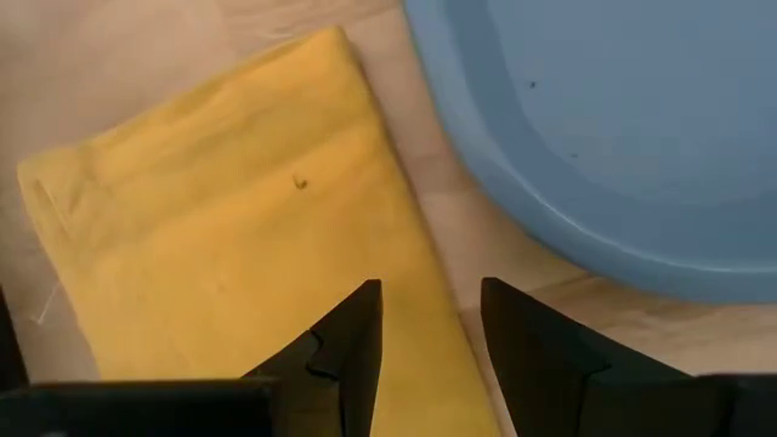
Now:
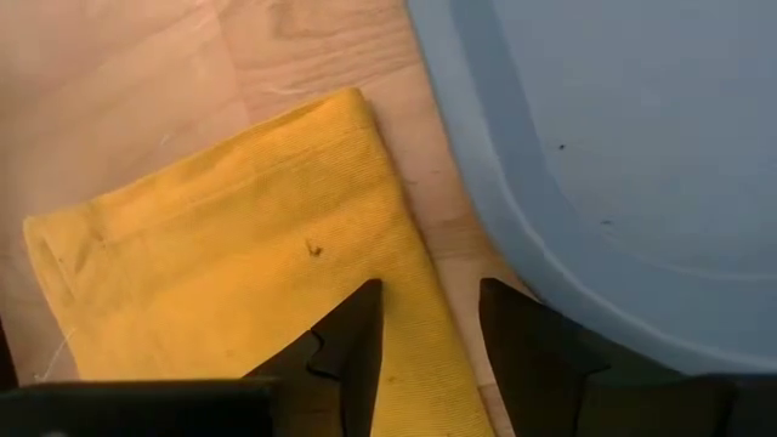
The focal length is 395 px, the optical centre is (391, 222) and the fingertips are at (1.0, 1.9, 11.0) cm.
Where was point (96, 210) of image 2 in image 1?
[89, 150]
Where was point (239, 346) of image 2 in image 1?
[230, 282]
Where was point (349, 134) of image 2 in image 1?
[332, 70]
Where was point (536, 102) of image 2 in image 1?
[505, 41]
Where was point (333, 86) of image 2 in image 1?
[317, 28]
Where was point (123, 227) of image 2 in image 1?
[116, 167]
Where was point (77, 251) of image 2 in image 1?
[70, 191]
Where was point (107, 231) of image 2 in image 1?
[100, 171]
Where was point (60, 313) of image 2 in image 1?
[54, 252]
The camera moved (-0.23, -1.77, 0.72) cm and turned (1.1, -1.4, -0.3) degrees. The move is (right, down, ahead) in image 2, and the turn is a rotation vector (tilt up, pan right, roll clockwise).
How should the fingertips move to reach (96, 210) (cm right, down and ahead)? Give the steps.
Same point in image 1: (89, 150)
Lens distortion: small
Corrected for the turn = (89, 150) rotated by (-1.1, 1.4, 0.3) degrees = (105, 158)
Shift in y = 158 - 210 = -52 px
Pixels from centre = 158 - 222 = -64 px
Depth = (focal length * move down - pixels from centre * move ahead) / shift = (395 * (-1.77) - (-64) * 0.72) / (-52) = (-699.15 - (-46.08)) / (-52) = -653.07 / (-52) = 12.6 cm
Right of the camera = (x - centre x) * depth / focal length = (96 - 391) * 12.6 / 395 = -9.4 cm
Down from the camera = (y - centre y) * depth / focal length = (210 - 222) * 12.6 / 395 = -0.4 cm
From the fingertips = (right, down, depth) - fingertips = (-9.4, -0.4, 12.6) - (1.0, 1.9, 11.0) = (-10.4, -2.3, 1.6) cm
If I closed now, would that point be between the fingertips? no
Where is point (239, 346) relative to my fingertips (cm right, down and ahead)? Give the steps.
Same point in image 1: (230, 282)
Lens distortion: small
Corrected for the turn = (230, 282) rotated by (-1.1, 1.4, 0.3) degrees = (240, 288)
Shift in y = 288 - 346 = -58 px
Pixels from centre = 288 - 222 = 66 px
Depth = (focal length * move down - pixels from centre * move ahead) / shift = (395 * (-1.77) - 66 * 0.72) / (-58) = (-699.15 - 47.52) / (-58) = -746.67 / (-58) = 12.9 cm
Right of the camera = (x - centre x) * depth / focal length = (239 - 391) * 12.9 / 395 = -5.0 cm
Down from the camera = (y - centre y) * depth / focal length = (346 - 222) * 12.9 / 395 = 4.0 cm
From the fingertips = (right, down, depth) - fingertips = (-5.0, 4.0, 12.9) - (1.0, 1.9, 11.0) = (-6.0, 2.1, 1.9) cm
If I closed now, would that point be between the fingertips? no
